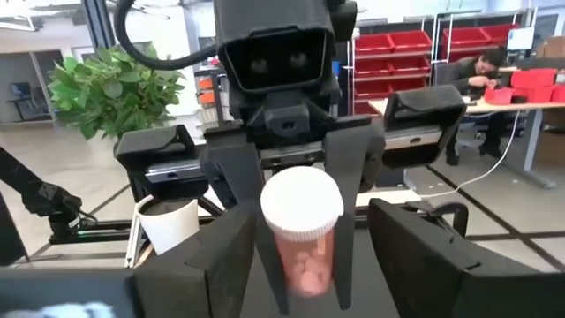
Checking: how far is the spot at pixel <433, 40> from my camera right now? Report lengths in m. 4.01 m.
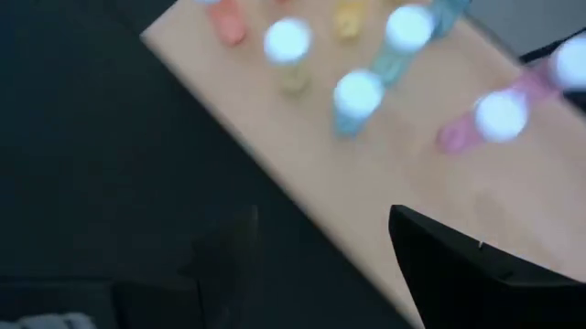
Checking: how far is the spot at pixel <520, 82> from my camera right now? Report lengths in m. 0.21 m.
